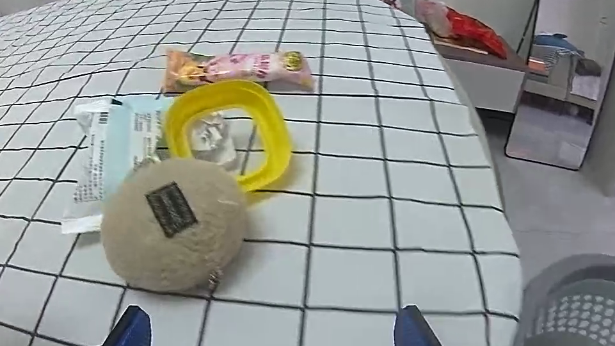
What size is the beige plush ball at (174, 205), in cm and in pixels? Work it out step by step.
True span ≈ 6.3 cm
Edges: (174, 158), (174, 291)
Span in pixels = 291 - 158 = 133 px
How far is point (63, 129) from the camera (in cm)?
30.2
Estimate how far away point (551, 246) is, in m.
1.068
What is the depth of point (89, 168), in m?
0.215
